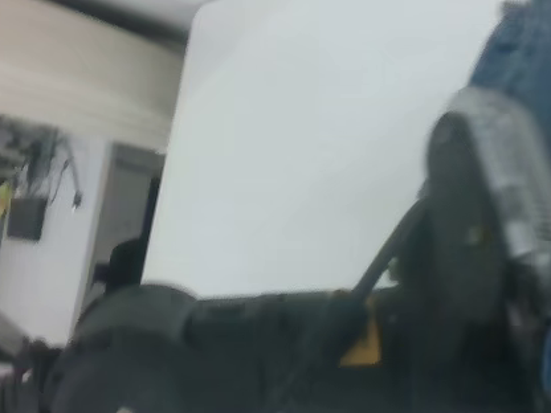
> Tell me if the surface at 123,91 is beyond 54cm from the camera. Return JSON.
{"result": true}
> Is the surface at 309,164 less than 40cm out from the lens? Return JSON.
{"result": false}
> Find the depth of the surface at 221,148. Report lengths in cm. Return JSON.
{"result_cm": 85.4}
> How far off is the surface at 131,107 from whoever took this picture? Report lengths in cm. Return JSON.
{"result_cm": 104.6}
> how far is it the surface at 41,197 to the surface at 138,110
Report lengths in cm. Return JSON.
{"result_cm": 118.1}
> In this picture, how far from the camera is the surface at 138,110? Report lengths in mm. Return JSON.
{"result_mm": 1052}
